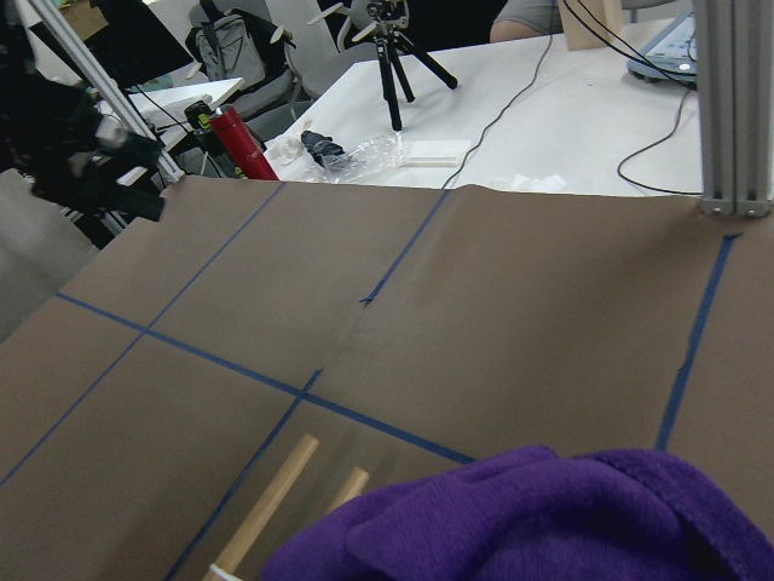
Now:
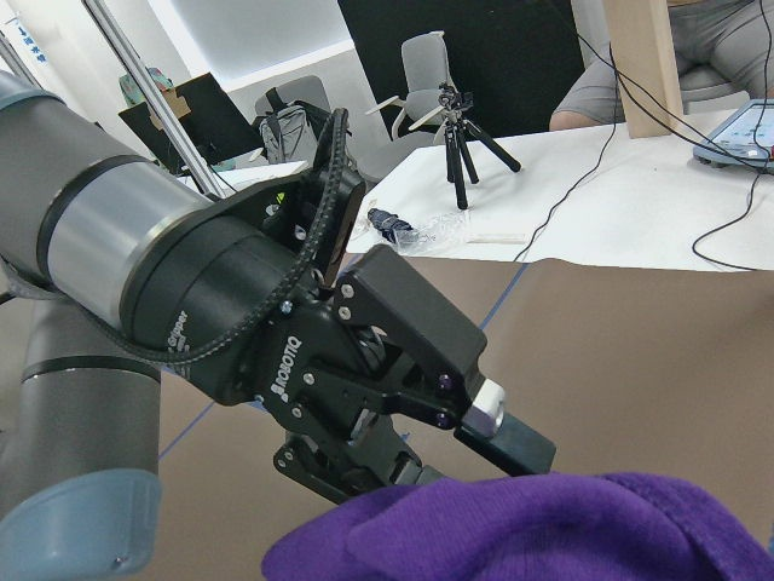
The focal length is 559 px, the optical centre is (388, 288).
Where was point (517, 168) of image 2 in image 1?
[453, 85]
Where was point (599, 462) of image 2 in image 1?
[497, 396]
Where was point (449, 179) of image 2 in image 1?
[384, 98]
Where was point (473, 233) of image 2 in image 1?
[405, 156]
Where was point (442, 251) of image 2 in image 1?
[372, 176]
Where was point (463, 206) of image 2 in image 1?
[398, 127]
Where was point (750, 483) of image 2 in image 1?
[635, 414]
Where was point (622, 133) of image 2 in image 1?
[559, 45]
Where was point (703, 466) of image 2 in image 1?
[593, 398]
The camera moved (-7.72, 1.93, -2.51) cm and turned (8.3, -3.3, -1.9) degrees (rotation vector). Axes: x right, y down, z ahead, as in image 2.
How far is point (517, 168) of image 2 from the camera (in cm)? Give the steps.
Match in image 1: (453, 85)
Lens distortion: small
Without the rotation = (453, 85) rotated by (-8.3, 3.3, 1.9) degrees = (488, 174)
Disparity in x = 488 − 517 = -29 px
Pixels from centre = 488 − 388 = 100 px
Depth = (focal length × move right − pixels from centre × move ahead) / disparity = (559 × (-7.72) − 100 × (-2.51)) / (-29) = (-4315.48 − (-251)) / (-29) = -4064.48 / (-29) = 140.2 cm
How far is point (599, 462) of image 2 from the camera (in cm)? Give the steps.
Match in image 1: (497, 396)
Lens distortion: small
Without the rotation = (497, 396) rotated by (-8.3, 3.3, 1.9) degrees = (531, 489)
Disparity in x = 531 − 599 = -68 px
Pixels from centre = 531 − 388 = 143 px
Depth = (focal length × move right − pixels from centre × move ahead) / disparity = (559 × (-7.72) − 143 × (-2.51)) / (-68) = (-4315.48 − (-358.93)) / (-68) = -3956.55 / (-68) = 58.2 cm
